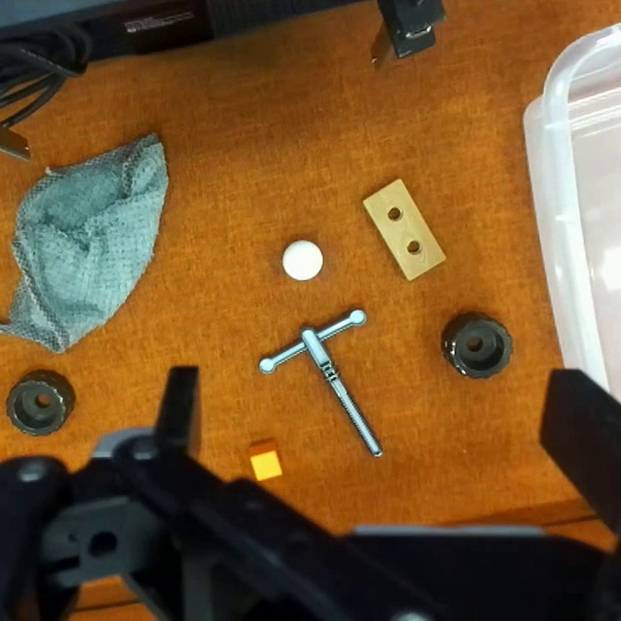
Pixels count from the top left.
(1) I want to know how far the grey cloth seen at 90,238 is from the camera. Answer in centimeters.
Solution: 56.7 centimeters
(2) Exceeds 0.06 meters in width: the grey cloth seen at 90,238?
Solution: yes
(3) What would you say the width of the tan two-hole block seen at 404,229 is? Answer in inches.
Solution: 1.6 inches
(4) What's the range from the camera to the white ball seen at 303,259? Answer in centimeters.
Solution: 56.2 centimeters
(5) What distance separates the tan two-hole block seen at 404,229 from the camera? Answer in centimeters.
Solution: 56.2 centimeters
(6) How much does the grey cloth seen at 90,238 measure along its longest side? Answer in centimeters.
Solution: 19.5 centimeters
